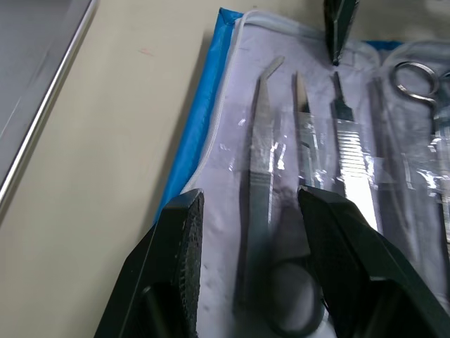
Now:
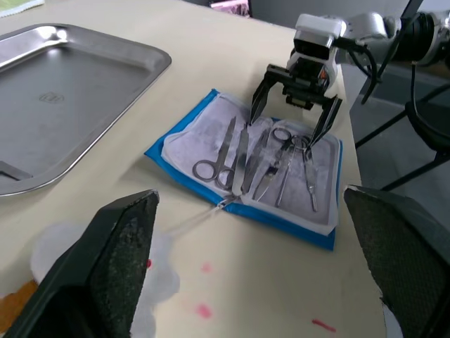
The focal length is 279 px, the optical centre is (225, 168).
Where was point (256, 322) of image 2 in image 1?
out of view
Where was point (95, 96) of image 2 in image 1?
out of view
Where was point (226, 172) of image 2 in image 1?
hidden
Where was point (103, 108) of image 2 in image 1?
out of view
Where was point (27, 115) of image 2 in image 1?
out of view
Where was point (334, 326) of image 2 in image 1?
out of view
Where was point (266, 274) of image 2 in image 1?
out of view
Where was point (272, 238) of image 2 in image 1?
out of view
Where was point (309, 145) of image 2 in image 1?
out of view
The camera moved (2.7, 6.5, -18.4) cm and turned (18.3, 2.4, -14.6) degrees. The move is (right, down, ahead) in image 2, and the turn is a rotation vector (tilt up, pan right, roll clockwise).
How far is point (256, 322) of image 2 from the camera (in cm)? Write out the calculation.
Match in image 1: out of view, so can't triangulate
Depth ≈ 17.9 cm
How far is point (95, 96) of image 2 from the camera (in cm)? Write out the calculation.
Match in image 1: out of view, so can't triangulate
Depth ≈ 33.4 cm
